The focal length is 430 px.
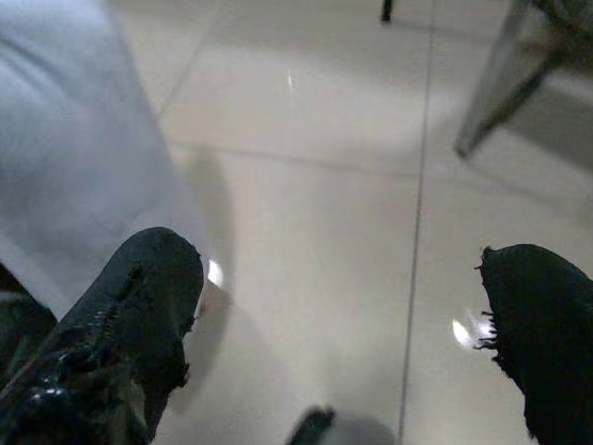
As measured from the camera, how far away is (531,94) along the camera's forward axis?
2.902 feet

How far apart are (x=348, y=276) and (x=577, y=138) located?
1.792ft

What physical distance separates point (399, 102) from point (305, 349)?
0.545 metres

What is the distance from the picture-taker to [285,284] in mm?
675

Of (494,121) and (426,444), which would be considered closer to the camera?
(426,444)

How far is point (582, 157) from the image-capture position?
2.643 ft

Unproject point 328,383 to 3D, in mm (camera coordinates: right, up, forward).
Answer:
(43, -217, 590)

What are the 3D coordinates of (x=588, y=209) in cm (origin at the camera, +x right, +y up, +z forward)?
(52.0, 2.4, 75.9)

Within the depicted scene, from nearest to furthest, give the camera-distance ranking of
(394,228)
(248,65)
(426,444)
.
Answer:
(426,444), (394,228), (248,65)

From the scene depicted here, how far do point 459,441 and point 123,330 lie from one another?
590mm

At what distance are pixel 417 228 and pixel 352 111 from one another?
296mm

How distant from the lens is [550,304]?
7.5cm

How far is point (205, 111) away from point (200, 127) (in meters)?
0.046

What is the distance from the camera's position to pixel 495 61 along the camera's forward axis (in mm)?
646

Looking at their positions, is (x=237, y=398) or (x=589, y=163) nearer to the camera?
(x=237, y=398)

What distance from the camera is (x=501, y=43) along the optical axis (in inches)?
24.05

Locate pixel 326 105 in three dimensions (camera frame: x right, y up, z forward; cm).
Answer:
(6.2, 24.1, 89.4)

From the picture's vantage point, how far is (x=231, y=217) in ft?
2.478

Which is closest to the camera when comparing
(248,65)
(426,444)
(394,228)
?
(426,444)

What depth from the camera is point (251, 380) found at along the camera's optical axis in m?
0.597

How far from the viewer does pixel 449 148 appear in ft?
2.693

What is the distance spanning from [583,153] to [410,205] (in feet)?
1.203

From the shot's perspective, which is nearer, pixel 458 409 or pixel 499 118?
pixel 458 409
